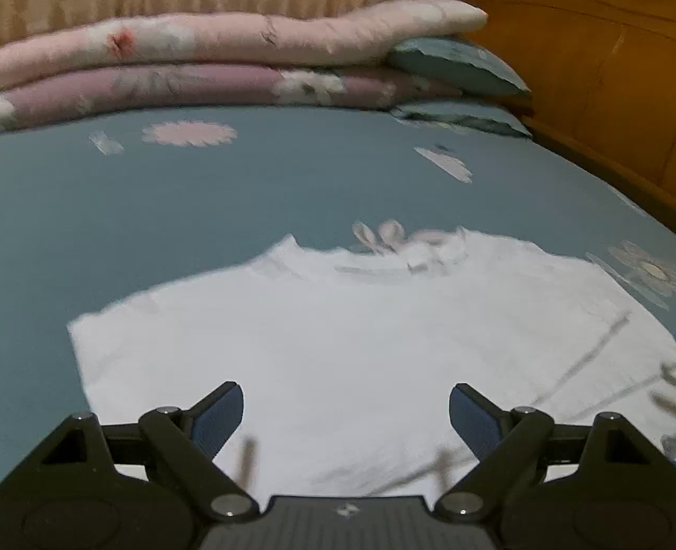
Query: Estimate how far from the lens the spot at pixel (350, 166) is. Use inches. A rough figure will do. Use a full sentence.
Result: The estimated depth of the spot at pixel (350, 166) from the camera is 20 in.
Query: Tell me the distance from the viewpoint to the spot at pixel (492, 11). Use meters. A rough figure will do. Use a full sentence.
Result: Relative to the camera, the spot at pixel (492, 11) sits at a depth of 1.11 m.
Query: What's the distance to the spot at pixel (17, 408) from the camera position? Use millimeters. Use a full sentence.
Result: The spot at pixel (17, 408) lies at roughly 151 mm from the camera.
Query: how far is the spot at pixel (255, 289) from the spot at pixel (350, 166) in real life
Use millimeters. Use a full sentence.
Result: In the real scene, the spot at pixel (350, 166) and the spot at pixel (255, 289) are separated by 291 mm, point to point.
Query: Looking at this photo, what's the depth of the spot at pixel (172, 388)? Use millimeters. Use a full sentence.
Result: From where the picture was taken, the spot at pixel (172, 388) is about 185 mm away.
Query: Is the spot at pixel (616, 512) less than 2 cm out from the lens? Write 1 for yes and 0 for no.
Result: 0
